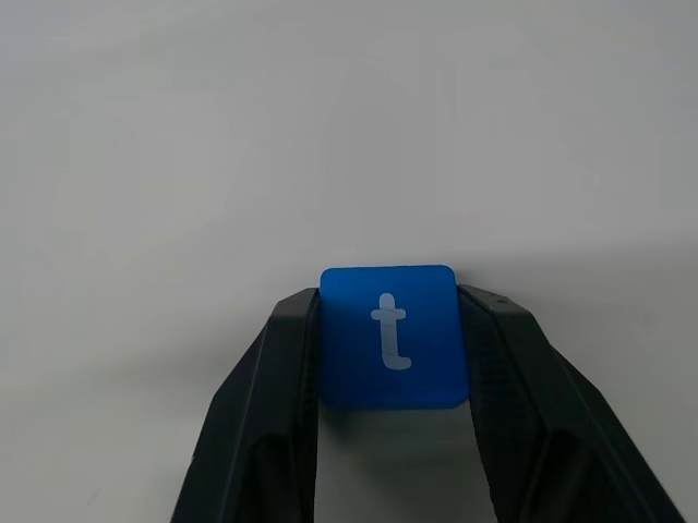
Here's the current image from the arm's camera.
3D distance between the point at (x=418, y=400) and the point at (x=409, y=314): 18mm
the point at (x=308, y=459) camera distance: 67mm
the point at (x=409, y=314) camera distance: 92mm
